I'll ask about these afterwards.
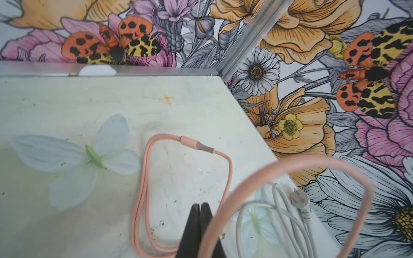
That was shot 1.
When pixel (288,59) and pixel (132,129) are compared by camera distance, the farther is pixel (288,59).
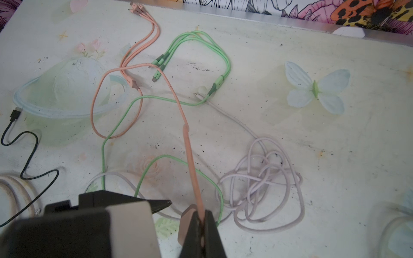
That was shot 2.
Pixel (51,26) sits 36.7 cm from the camera.
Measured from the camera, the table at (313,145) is 22.8 cm away.
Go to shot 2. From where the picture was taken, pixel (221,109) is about 26.0 cm away.
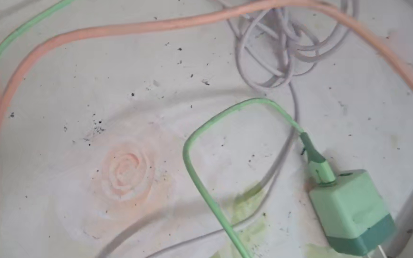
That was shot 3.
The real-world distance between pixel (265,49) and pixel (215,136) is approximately 8.6 cm.
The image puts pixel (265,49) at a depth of 27.6 cm.
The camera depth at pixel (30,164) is 18.0 cm.
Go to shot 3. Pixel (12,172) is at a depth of 17.5 cm.
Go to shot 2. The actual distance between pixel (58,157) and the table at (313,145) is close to 45.5 cm.
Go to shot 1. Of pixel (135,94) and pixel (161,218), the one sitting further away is pixel (135,94).
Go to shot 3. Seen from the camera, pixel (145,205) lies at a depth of 20.9 cm.
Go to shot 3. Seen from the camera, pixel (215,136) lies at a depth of 24.1 cm.
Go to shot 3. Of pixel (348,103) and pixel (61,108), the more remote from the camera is pixel (348,103).
